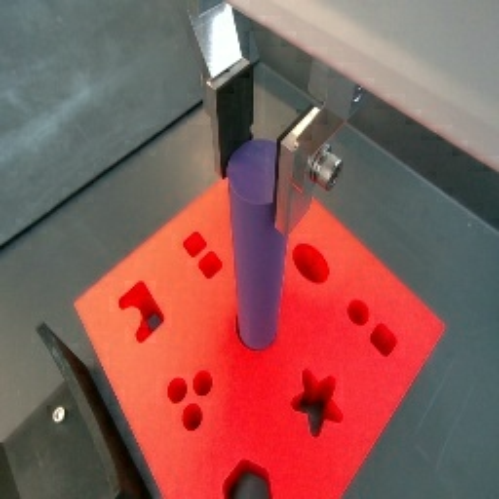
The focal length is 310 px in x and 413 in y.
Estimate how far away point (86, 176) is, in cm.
38.6
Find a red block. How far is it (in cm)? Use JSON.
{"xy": [205, 410], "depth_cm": 22.3}
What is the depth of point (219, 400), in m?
0.23
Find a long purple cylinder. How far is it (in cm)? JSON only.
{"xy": [258, 246], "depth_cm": 15.3}
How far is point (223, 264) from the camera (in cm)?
27.9
